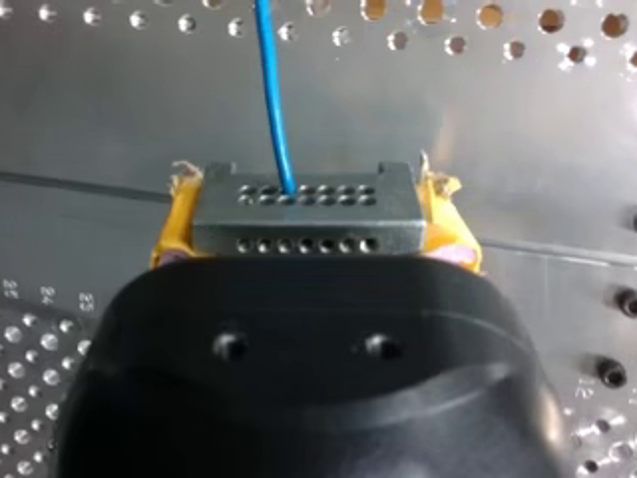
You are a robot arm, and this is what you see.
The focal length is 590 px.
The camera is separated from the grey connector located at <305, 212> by 12.2 cm.
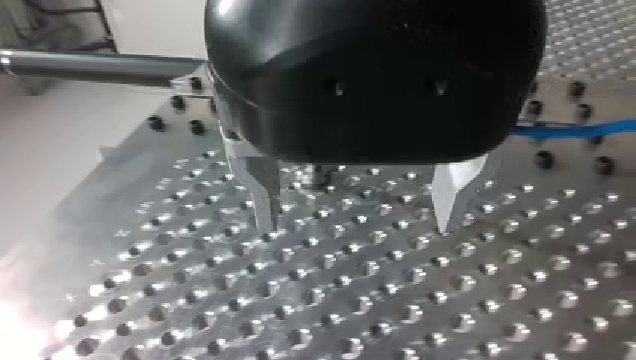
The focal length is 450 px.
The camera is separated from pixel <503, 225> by 21.8 cm.
